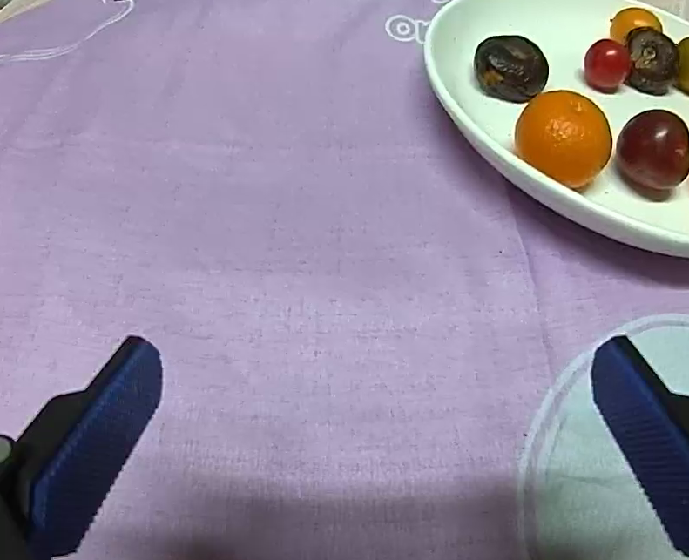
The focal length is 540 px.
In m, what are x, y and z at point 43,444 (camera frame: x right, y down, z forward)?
(-0.049, 0.029, 0.075)

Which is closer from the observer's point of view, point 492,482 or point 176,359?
point 492,482

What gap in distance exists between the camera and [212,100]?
11.03 inches

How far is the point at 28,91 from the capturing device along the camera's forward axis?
28.3 centimetres

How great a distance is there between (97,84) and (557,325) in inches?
11.26

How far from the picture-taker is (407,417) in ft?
0.588

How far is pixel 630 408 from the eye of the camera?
9.2cm

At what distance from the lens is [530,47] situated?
26.8 cm

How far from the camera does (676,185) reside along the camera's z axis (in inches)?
8.49

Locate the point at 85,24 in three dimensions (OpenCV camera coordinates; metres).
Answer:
(-0.200, -0.183, 0.338)

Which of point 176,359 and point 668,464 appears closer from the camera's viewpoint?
point 668,464

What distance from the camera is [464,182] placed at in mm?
244

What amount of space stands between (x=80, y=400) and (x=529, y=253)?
184mm

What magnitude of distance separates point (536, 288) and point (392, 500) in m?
0.102

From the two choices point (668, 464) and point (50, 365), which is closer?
point (668, 464)

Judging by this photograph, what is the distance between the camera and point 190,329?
198 mm

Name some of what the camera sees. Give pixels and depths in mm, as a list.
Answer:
- purple cloth (201, 201): 235 mm
- white oval plate (680, 240): 176 mm

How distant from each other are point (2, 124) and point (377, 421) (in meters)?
0.267
